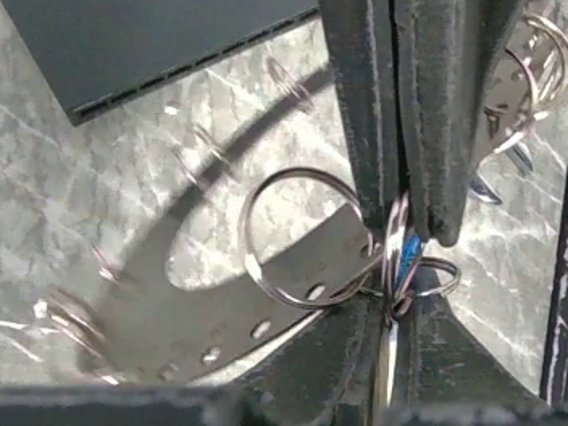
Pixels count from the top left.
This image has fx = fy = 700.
<question>The spot at pixel (407,137) vs the spot at pixel (546,167), which is nearer the lens?</question>
<answer>the spot at pixel (407,137)</answer>
<question>the depth at the spot at pixel (84,173)? Measure in cm.</question>
<answer>36cm</answer>
<question>As seen in the photo, which lies farther from the camera: the spot at pixel (475,347) or the spot at pixel (323,205)?</question>
<answer>the spot at pixel (323,205)</answer>
<question>Report the depth value at the spot at pixel (146,254). Measure in cm.</question>
<answer>36cm</answer>
<question>What's the camera's distance to the spot at pixel (10,300)? Measure in cm.</question>
<answer>35cm</answer>
